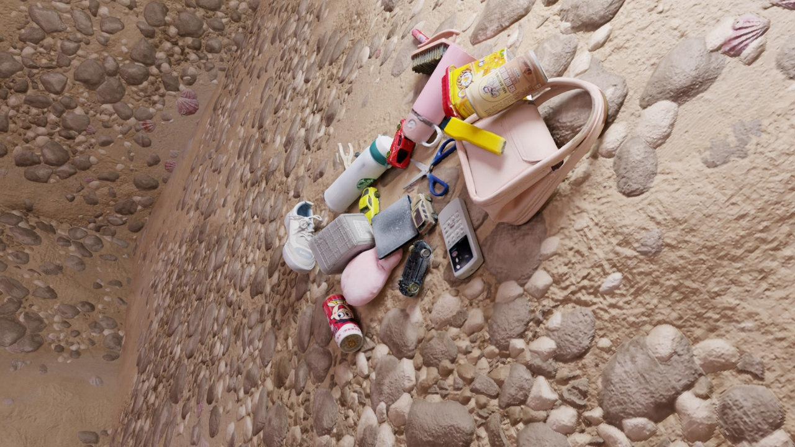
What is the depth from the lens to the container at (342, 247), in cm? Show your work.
Edges: (316, 262), (368, 220)
Real size across the view ≈ 14.2 cm
Size in the image = sqrt((368 - 316)^2 + (262 - 220)^2) = 67 px
Focal length ≈ 570 px
Distance = focal length * real size / size in the image = 570 * 14.2 / 67 = 120.8 cm
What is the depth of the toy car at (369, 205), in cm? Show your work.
Edges: (372, 186), (371, 225)
Real size across the view ≈ 8.4 cm
Size in the image = sqrt((372 - 371)^2 + (225 - 186)^2) = 39 px
Distance = focal length * real size / size in the image = 570 * 8.4 / 39 = 122.8 cm
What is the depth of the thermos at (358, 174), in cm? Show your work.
Edges: (326, 204), (392, 140)
Real size across the view ≈ 20.9 cm
Size in the image = sqrt((392 - 326)^2 + (204 - 140)^2) = 92 px
Distance = focal length * real size / size in the image = 570 * 20.9 / 92 = 129.5 cm
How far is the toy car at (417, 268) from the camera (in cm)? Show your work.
Edges: (423, 240), (405, 296)
Real size across the view ≈ 10.7 cm
Size in the image = sqrt((423 - 405)^2 + (296 - 240)^2) = 59 px
Distance = focal length * real size / size in the image = 570 * 10.7 / 59 = 103.4 cm
